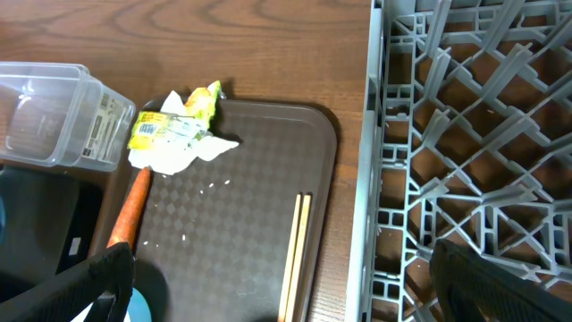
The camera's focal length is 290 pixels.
In the gripper frame, the vertical correction needed to align with the brown serving tray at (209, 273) is 19.6 cm down.
To line up with the dishwasher rack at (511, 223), the gripper must shift right.
Measured along the approach axis, the fingertips are short of the brown serving tray by 18.5 cm.
From the hand's current position, the brown serving tray is to the left.
The image puts the dishwasher rack at a depth of 25.2 cm.
